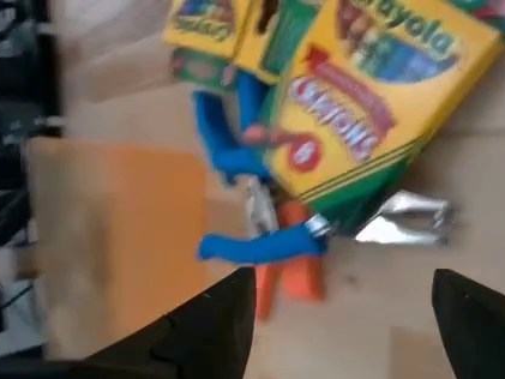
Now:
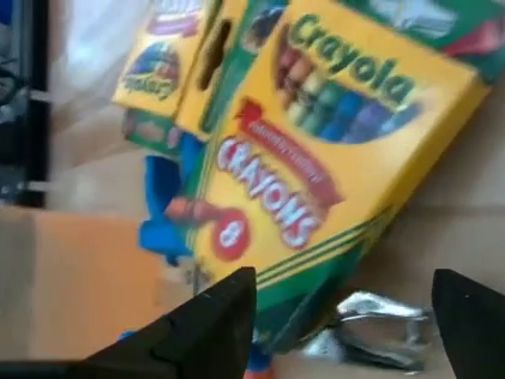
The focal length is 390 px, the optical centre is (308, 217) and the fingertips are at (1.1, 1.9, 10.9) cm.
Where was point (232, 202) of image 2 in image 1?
[304, 127]
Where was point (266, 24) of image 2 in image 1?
out of view
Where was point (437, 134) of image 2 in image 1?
[468, 77]
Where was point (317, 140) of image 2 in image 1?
[376, 80]
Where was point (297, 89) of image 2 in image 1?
[358, 39]
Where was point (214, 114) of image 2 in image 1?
[273, 56]
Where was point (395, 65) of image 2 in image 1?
[440, 24]
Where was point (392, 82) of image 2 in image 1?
[438, 37]
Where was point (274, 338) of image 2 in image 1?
[343, 224]
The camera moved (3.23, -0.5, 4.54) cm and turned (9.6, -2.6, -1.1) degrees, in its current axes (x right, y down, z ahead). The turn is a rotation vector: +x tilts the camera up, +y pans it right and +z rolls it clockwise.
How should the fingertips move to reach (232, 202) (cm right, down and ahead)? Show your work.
Same point in image 1: (304, 127)
Lens distortion: small
Without the rotation = (304, 127) rotated by (-9.6, 2.6, 1.1) degrees = (323, 194)
Parallax in x = 323 - 232 = 91 px
Pixels from centre = 323 - 308 = 15 px
Depth = (focal length * move right - pixels from centre * move ahead) / parallax = (390 * 3.23 - 15 * 4.54) / 91 = (1259.7 - 68.1) / 91 = 1191.6 / 91 = 13.1 cm
Right of the camera = (x - centre x) * depth / focal length = (232 - 308) * 13.1 / 390 = -2.6 cm
Down from the camera = (y - centre y) * depth / focal length = (202 - 217) * 13.1 / 390 = -0.5 cm
From the fingertips = (right, down, depth) - fingertips = (-2.6, -0.5, 13.1) - (1.1, 1.9, 10.9) = (-3.7, -2.4, 2.2) cm
Between the fingers? no
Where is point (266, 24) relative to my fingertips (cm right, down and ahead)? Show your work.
Same point in image 1: out of view, so can't triangulate
Estimated depth: about 14.8 cm
Right of the camera = (x - centre x) * depth / focal length = (266 - 308) * 14.8 / 390 = -1.6 cm
Down from the camera = (y - centre y) * depth / focal length = (24 - 217) * 14.8 / 390 = -7.3 cm
From the fingertips = (right, down, depth) - fingertips = (-1.6, -7.3, 14.8) - (1.1, 1.9, 10.9) = (-2.7, -9.2, 3.9) cm
Between the fingers? no
